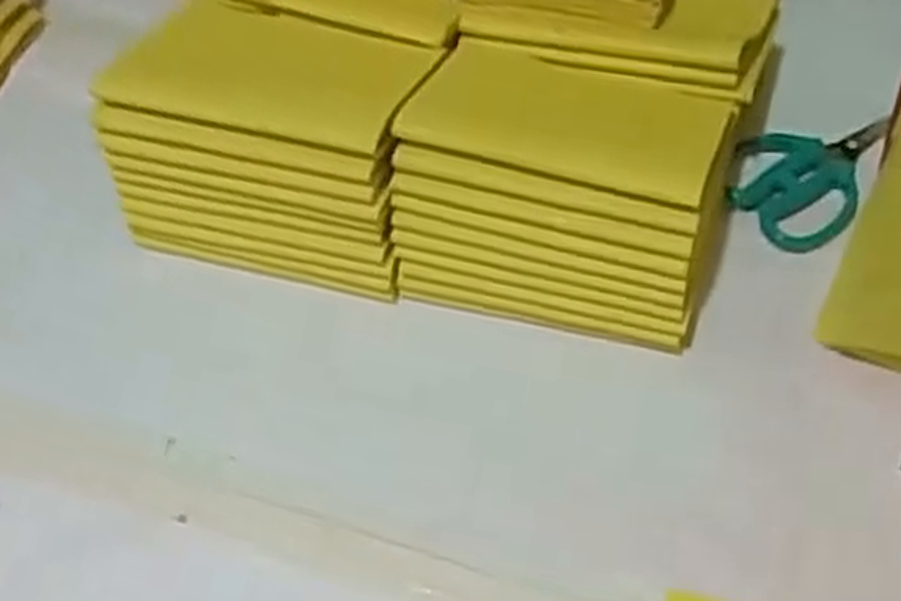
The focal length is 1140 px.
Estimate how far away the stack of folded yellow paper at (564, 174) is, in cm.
62.1
